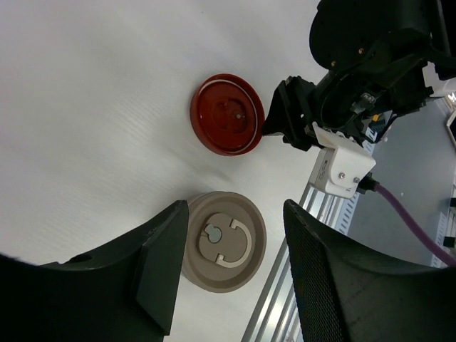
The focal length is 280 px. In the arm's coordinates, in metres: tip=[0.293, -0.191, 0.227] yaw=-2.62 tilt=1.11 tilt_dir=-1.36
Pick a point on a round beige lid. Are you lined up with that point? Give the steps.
Round beige lid: at (225, 246)
Spot straight below the gripper: (141, 210)
Offset right in the image ~ 0.084 m
Offset up in the image ~ -0.041 m
Image right, in the arm's axes = (cos(yaw), sin(yaw)) = (cos(-2.62), sin(-2.62)) = (-0.867, -0.498)
Image up, in the arm's axes = (-sin(yaw), cos(yaw)) = (0.498, -0.867)
Move = offset right * image right + offset up * image up = 0.084 * (-0.867, -0.498) + (-0.041) * (0.498, -0.867) = (-0.093, -0.006) m
Goal = tip + move = (0.293, -0.191) + (-0.093, -0.006) = (0.200, -0.197) m
Distance to move = sqrt((-0.093)**2 + (-0.006)**2) = 0.093 m
Lined up (within 0.02 m)? 0.093 >= 0.02, so no
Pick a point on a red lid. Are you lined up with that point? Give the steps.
Red lid: at (226, 113)
Spot straight below the gripper: (141, 210)
Offset right in the image ~ 0.113 m
Offset up in the image ~ 0.139 m
Image right, in the arm's axes = (cos(yaw), sin(yaw)) = (cos(-2.62), sin(-2.62)) = (-0.867, -0.498)
Image up, in the arm's axes = (-sin(yaw), cos(yaw)) = (0.498, -0.867)
Move = offset right * image right + offset up * image up = 0.113 * (-0.867, -0.498) + 0.139 * (0.498, -0.867) = (-0.029, -0.177) m
Goal = tip + move = (0.293, -0.191) + (-0.029, -0.177) = (0.264, -0.368) m
Distance to move = sqrt((-0.029)**2 + (-0.177)**2) = 0.179 m
Lined up (within 0.02 m)? 0.179 >= 0.02, so no
